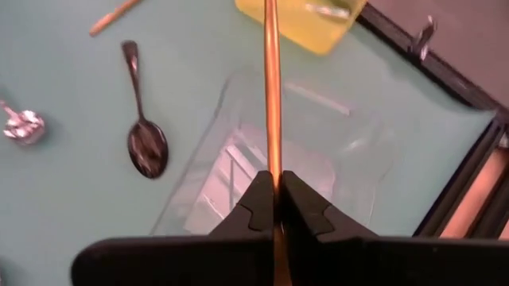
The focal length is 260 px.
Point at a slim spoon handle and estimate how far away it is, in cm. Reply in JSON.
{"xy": [130, 47], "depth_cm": 35.5}
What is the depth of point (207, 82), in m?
0.35
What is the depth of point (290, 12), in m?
0.36
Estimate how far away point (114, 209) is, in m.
0.28
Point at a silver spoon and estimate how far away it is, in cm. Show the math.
Position in the image: (24, 130)
Edges: (13, 140), (24, 110)
Apparent size = sqrt((24 - 13)^2 + (140 - 110)^2) = 32 px
Physical size ≈ 3.7 cm
Depth = focal length * physical size / apparent size = 260 * 3.7 / 32 = 30.1 cm
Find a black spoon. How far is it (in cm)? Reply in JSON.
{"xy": [147, 145], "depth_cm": 30.1}
